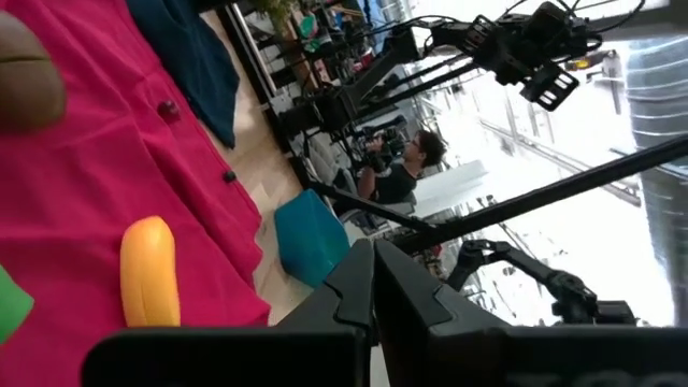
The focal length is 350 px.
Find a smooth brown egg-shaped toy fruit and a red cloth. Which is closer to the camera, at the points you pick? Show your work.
Smooth brown egg-shaped toy fruit: pixel (32, 85), depth ≈ 18.2 cm
Red cloth: pixel (123, 166), depth ≈ 26.9 cm
Compare the depths: 18.2 < 26.9
Closer to the camera: smooth brown egg-shaped toy fruit
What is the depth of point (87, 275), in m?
0.21
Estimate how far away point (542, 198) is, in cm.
74.5
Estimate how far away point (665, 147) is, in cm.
70.0
